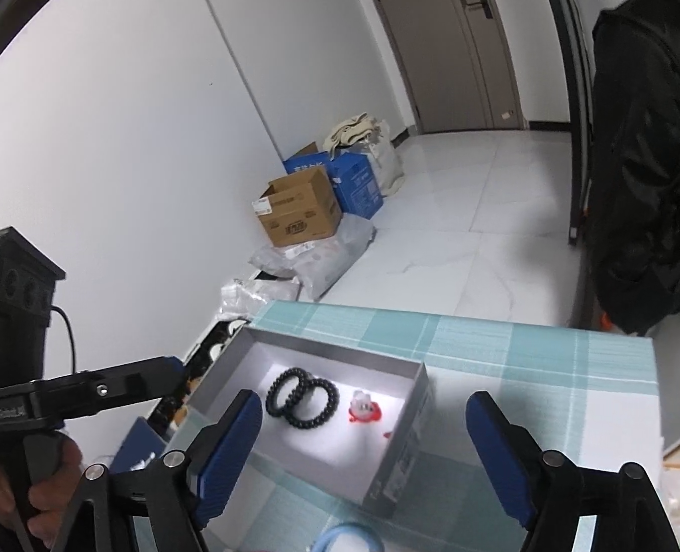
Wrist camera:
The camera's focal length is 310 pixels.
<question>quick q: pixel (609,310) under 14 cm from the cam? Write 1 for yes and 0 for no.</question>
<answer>0</answer>
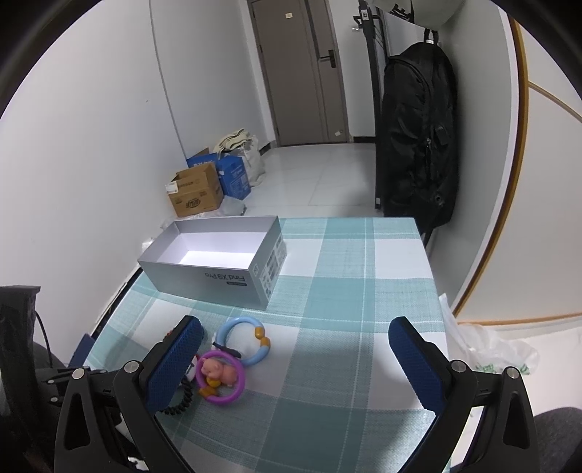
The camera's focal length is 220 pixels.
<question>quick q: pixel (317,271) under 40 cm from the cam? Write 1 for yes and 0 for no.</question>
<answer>1</answer>
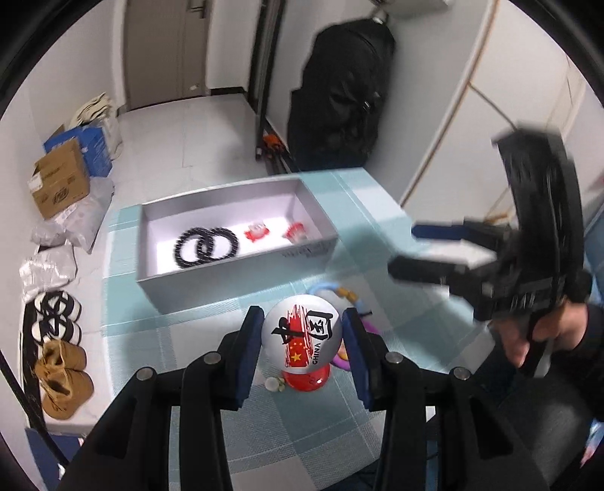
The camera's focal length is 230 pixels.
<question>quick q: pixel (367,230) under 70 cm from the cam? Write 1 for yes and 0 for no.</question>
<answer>1</answer>
